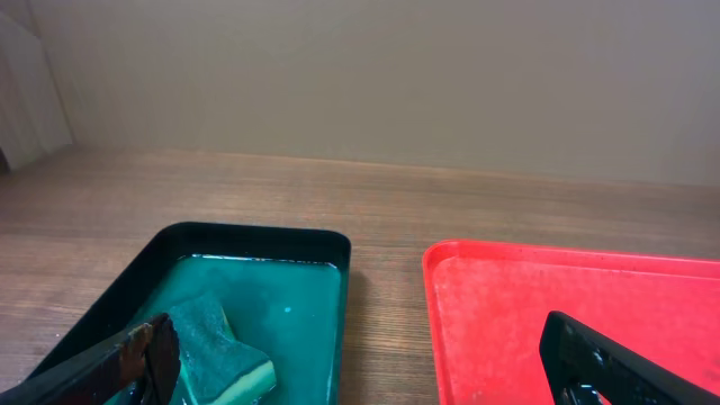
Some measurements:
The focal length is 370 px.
the green sponge left-right relation to gripper = left
the red tray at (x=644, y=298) left-right relation to gripper = right
remaining stroke from the jaw tips to the red tray = 20.7 cm
Image vertical correction to aim the jaws at the green sponge = down
the green sponge range from camera = 23.1 cm
